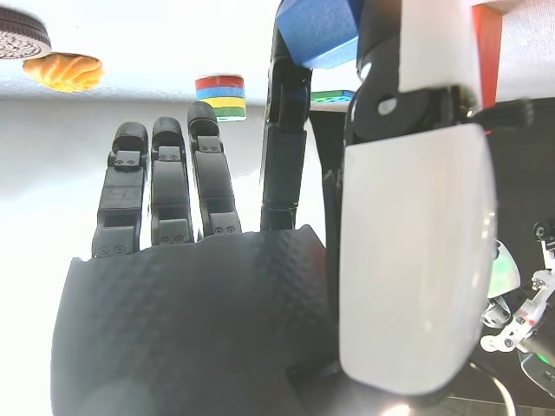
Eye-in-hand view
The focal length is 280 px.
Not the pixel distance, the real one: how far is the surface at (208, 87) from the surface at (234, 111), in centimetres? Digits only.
3.8
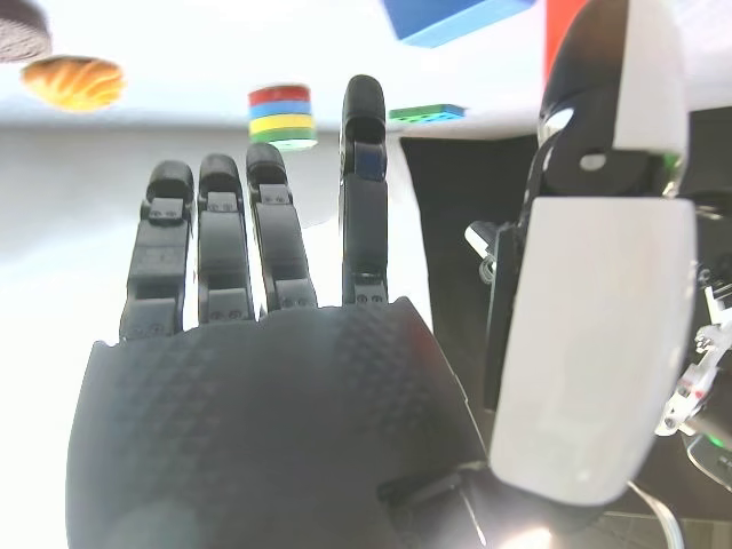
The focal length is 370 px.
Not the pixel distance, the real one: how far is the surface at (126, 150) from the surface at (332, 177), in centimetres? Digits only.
27.3
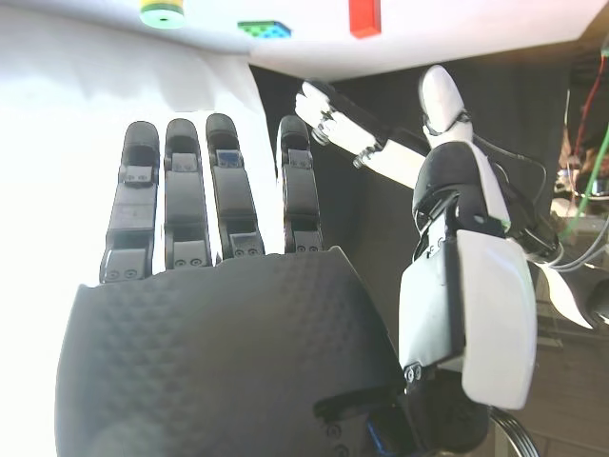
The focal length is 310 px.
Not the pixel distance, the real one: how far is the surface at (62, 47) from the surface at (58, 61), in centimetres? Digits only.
2.4
